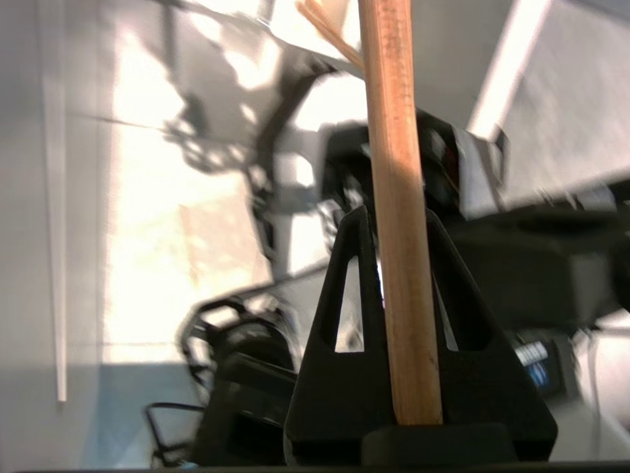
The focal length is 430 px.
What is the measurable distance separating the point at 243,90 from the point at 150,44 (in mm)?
205

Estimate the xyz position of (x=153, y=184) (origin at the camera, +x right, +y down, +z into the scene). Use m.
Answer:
(-0.377, -0.122, 1.040)

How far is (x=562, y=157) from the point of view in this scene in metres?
1.243

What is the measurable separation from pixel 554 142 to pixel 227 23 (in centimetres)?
95.7

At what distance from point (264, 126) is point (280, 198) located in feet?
0.759

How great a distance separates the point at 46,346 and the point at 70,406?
27.5 cm

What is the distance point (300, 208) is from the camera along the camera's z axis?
0.865 meters

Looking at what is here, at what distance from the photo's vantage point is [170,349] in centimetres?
124.0

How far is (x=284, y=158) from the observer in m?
0.873

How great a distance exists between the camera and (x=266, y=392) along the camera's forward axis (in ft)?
1.218

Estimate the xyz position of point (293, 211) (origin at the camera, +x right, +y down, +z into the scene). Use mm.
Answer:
(-43, -50, 869)

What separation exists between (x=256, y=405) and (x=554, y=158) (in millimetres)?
1238

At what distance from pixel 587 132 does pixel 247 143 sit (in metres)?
1.004

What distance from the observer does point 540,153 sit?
121.7 cm

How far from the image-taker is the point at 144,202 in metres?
1.050

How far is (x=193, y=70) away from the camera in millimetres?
959

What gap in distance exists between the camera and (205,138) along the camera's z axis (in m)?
1.026

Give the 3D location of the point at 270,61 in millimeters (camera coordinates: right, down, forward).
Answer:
(-100, -396, 978)
